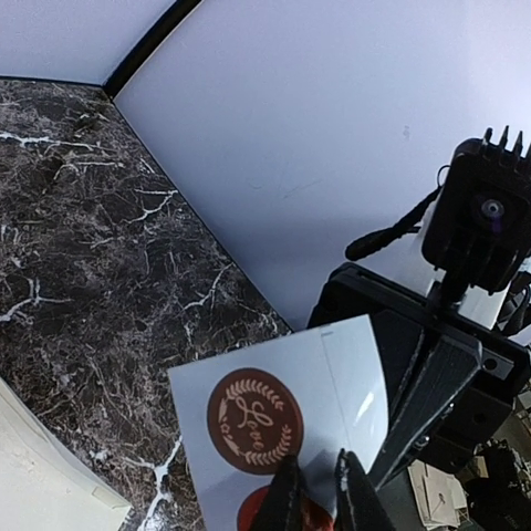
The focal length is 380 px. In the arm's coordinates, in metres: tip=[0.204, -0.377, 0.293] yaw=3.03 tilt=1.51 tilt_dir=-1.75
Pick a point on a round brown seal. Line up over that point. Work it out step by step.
Round brown seal: pixel (256, 423)
Going straight down, the gripper lands at: (320, 468)
Offset right in the picture ~ -0.019 m
Offset up in the picture ~ 0.007 m
Picture right, in the arm's axes = (cos(yaw), sin(yaw)) = (cos(3.03), sin(3.03)) = (-0.994, 0.111)
Picture up, in the arm's axes = (-sin(yaw), cos(yaw)) = (-0.111, -0.994)
Move = offset right * picture right + offset up * picture up = -0.019 * (-0.994, 0.111) + 0.007 * (-0.111, -0.994) = (0.018, -0.009) m
Target = tip + move = (0.204, -0.377) + (0.018, -0.009) = (0.222, -0.386) m
Distance to move = sqrt(0.018**2 + (-0.009)**2) = 0.02012 m
Lined up already (within 0.02 m)? 0.02012 >= 0.02, so no
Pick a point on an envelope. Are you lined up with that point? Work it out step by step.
Envelope: pixel (27, 483)
Going straight down, the gripper lands at: (320, 468)
Offset right in the picture ~ -0.031 m
Offset up in the picture ~ 0.042 m, after correcting for the viewing angle (in raw pixels, the point is below the landing spot)
Picture right, in the arm's axes = (cos(yaw), sin(yaw)) = (cos(3.03), sin(3.03)) = (-0.994, 0.111)
Picture up, in the arm's axes = (-sin(yaw), cos(yaw)) = (-0.111, -0.994)
Move = offset right * picture right + offset up * picture up = -0.031 * (-0.994, 0.111) + 0.042 * (-0.111, -0.994) = (0.026, -0.045) m
Target = tip + move = (0.204, -0.377) + (0.026, -0.045) = (0.230, -0.422) m
Distance to move = sqrt(0.026**2 + (-0.045)**2) = 0.052 m
Lined up (within 0.02 m)? 0.052 >= 0.02, so no
